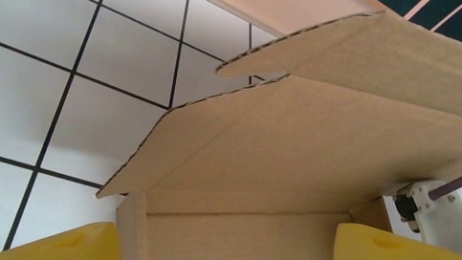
(1) How far to the side of the end effector does the box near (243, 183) lie?
Solution: Probably 15mm to the right.
